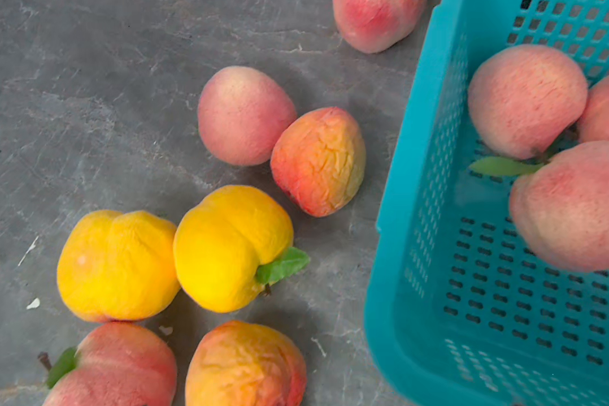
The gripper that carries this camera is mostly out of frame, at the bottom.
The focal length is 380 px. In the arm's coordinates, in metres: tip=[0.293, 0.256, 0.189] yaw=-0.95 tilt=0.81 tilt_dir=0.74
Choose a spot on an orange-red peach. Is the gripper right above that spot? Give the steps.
Orange-red peach: pixel (244, 393)
Spot straight below the gripper: (363, 338)
Error right in the picture ≈ -0.062 m
Error up in the picture ≈ -0.022 m
Picture right, in the arm's axes = (cos(yaw), sin(yaw)) = (cos(-0.95), sin(-0.95)) = (0.582, -0.813)
Picture up, in the arm's axes = (-sin(yaw), cos(yaw)) = (0.813, 0.582)
Move = error right × picture right + error up × picture up = -0.062 × (0.582, -0.813) + (-0.022) × (0.813, 0.582) = (-0.054, 0.038) m
Goal = tip + move = (0.293, 0.256) + (-0.054, 0.038) = (0.239, 0.294) m
Distance to move = √((-0.054)² + 0.038²) = 0.066 m
Lined up (within 0.02 m)? 0.066 ≥ 0.02, so no
